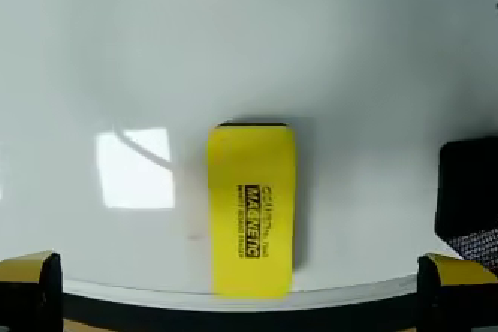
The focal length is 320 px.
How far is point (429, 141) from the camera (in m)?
0.185
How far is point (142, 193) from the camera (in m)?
0.205
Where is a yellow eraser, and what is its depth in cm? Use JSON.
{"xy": [250, 157], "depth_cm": 17.1}
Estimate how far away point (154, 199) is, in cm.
20.5
